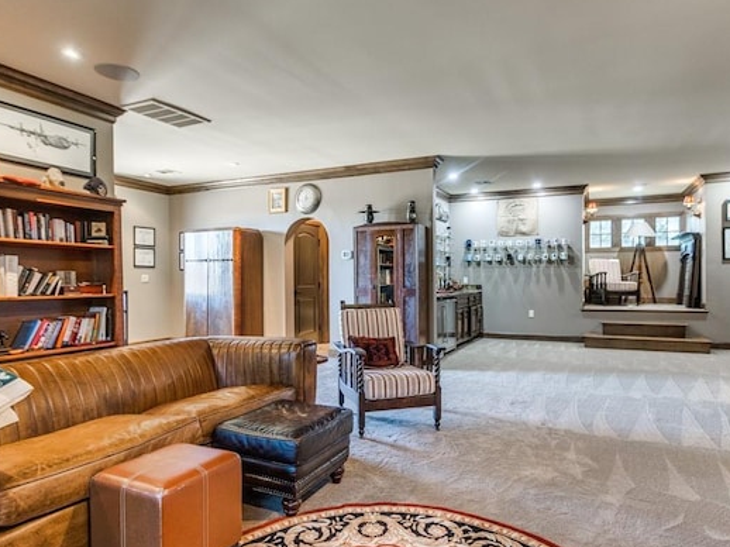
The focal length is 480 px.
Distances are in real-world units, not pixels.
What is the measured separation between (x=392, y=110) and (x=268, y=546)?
140 inches

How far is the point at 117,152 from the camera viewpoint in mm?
5910

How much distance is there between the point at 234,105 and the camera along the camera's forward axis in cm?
425

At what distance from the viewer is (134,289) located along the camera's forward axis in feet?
24.7

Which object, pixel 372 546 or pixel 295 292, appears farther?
pixel 295 292

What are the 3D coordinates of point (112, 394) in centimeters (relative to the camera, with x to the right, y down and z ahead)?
(-140, 67, 269)

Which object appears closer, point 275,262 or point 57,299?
point 57,299

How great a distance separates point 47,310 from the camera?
3.82 m

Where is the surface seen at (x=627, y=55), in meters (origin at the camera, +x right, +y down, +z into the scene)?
(1.78, -1.47, 3.18)

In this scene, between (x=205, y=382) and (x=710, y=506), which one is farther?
(x=205, y=382)

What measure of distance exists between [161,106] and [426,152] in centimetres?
299

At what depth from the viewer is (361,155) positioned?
238 inches

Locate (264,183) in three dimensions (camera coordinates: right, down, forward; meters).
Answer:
(-1.51, -1.35, 7.31)

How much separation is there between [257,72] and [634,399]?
4.27 metres

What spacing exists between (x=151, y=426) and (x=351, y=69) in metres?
2.68

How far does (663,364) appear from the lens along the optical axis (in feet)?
19.3

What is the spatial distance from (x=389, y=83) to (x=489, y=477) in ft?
9.53

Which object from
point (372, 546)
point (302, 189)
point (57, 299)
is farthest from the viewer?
point (302, 189)

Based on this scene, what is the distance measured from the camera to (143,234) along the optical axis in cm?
769

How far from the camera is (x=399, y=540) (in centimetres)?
206

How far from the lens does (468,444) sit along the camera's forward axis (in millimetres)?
3209

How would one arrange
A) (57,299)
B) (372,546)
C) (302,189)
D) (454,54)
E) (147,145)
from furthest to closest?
1. (302,189)
2. (147,145)
3. (57,299)
4. (454,54)
5. (372,546)

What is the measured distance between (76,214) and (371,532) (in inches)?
134
